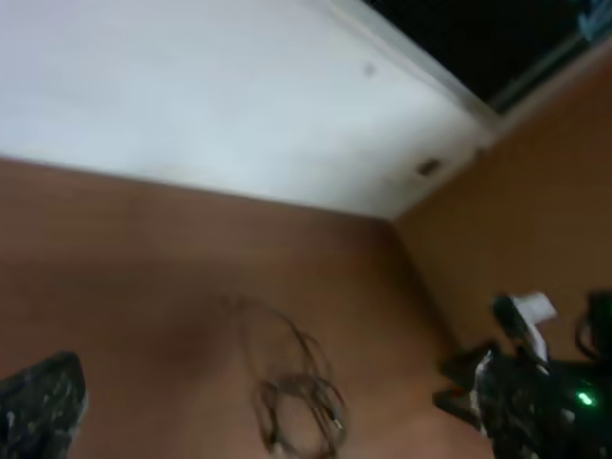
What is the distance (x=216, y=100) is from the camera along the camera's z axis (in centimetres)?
57.9

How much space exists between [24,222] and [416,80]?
2.090ft

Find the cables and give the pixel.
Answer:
(296, 395)

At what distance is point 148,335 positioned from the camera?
51.0 cm

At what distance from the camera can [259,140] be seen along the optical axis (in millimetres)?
695

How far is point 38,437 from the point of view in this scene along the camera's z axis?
0.078 meters

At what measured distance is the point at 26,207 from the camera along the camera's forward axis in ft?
1.626

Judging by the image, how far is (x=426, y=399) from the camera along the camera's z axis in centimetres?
83.7

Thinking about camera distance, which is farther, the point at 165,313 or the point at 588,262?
the point at 588,262

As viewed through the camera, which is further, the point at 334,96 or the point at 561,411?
the point at 334,96

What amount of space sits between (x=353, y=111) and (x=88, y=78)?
427 millimetres

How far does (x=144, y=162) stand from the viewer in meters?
0.628

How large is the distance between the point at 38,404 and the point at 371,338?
800mm

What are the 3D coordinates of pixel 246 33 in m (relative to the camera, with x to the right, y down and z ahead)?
(-0.074, -0.243, 0.511)

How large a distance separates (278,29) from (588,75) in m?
0.805

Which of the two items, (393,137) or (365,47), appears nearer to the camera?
(365,47)

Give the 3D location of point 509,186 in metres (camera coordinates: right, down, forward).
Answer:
(0.506, -0.107, 1.049)

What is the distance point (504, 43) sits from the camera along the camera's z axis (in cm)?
82.6
